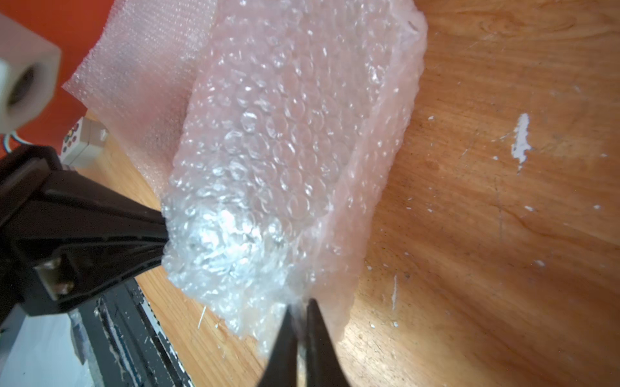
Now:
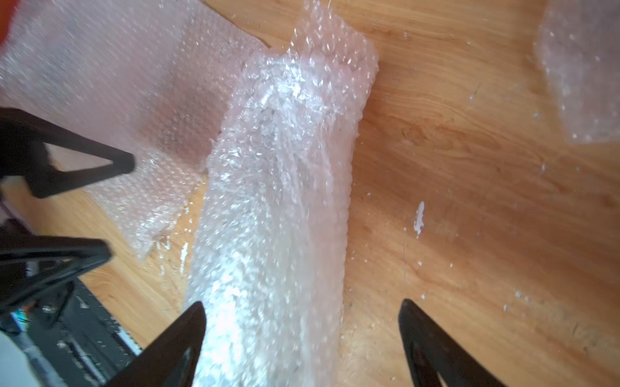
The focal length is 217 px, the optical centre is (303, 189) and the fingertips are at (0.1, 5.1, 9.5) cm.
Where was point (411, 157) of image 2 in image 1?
[498, 56]
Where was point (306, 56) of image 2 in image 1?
out of view
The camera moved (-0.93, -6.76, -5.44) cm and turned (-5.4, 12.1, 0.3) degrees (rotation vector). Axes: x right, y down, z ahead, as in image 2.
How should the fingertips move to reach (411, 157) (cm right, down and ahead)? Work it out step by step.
Same point in image 1: (498, 56)
Lens distortion: small
Without the rotation = (498, 56) rotated by (5.4, -12.1, -0.3) degrees = (435, 48)
Shift in y = 48 − 157 = -109 px
Pixels from centre = 48 − 189 = -141 px
Depth = (focal length × move down − pixels from centre × move ahead) ÷ shift = (217 × (-6.76) − (-141) × (-5.44)) ÷ (-109) = (-1466.92 − 767.04) ÷ (-109) = -2233.96 ÷ (-109) = 20.5 cm
Right of the camera ≈ 10.2 cm
Down from the camera ≈ -2.8 cm
Offset = (right, down, depth) − fingertips = (10.2, -2.8, 20.5) − (0.1, 5.1, 9.5) = (10.1, -7.9, 11.0) cm
Between the fingers? no
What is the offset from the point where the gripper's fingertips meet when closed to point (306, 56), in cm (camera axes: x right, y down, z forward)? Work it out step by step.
Same point in image 1: out of view, so can't triangulate
Depth by eye ≈ 14.9 cm
Right of the camera ≈ 0.2 cm
Down from the camera ≈ -8.5 cm
Offset = (right, down, depth) − fingertips = (0.2, -8.5, 14.9) − (0.1, 5.1, 9.5) = (0.1, -13.6, 5.4) cm
Between the fingers? no
